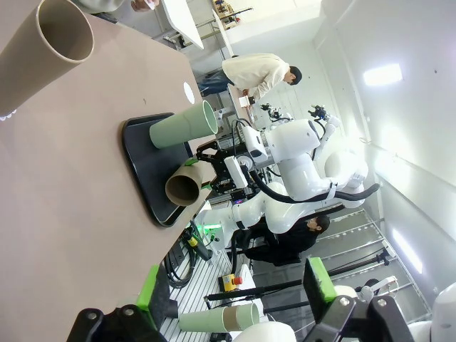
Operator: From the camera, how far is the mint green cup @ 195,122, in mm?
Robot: Approximately 584 millimetres.
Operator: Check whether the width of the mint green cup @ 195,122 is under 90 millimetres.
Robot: Yes.
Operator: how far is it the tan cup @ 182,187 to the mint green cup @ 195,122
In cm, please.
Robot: Approximately 18.4 centimetres.
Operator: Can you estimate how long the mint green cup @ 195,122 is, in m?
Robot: Approximately 0.173 metres.
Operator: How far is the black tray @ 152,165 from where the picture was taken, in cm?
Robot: Approximately 60.8 centimetres.
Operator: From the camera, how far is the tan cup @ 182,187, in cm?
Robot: Approximately 67.7 centimetres.
